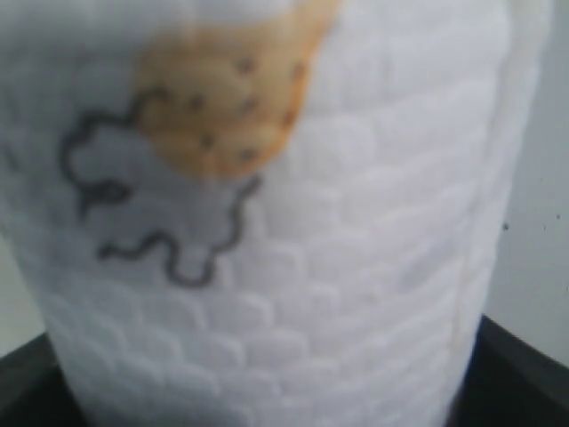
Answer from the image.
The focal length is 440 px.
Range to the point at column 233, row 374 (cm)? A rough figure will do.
Approximately 6 centimetres.

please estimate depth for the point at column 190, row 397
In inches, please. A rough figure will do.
Approximately 2 inches.

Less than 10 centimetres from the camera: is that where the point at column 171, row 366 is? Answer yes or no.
Yes.

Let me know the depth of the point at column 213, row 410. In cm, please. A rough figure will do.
Approximately 6 centimetres.

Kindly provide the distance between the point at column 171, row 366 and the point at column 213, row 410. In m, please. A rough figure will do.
Approximately 0.01 metres.

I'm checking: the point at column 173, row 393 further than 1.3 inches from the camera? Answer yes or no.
Yes.

